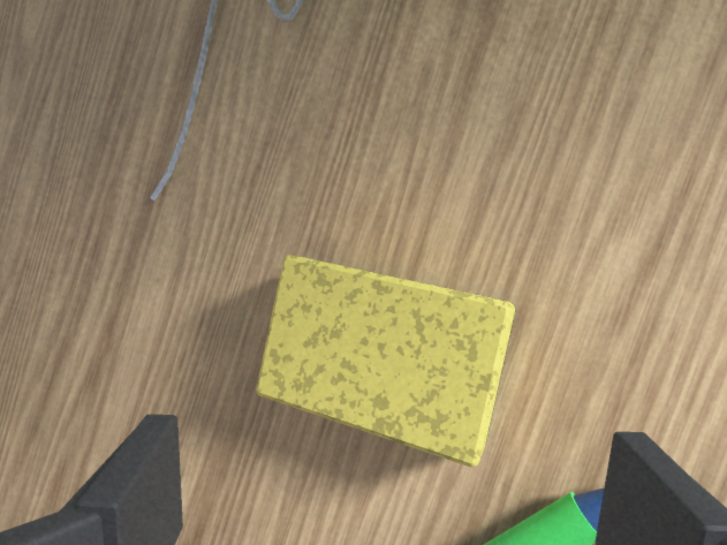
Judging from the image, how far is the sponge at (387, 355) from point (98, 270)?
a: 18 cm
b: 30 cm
a
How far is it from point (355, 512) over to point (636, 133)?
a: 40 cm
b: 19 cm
b
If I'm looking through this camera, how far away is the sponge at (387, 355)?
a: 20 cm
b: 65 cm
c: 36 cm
a
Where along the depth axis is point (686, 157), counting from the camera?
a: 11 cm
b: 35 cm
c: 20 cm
c
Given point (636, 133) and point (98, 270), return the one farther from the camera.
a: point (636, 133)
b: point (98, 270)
b
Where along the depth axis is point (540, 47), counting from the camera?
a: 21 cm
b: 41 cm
a
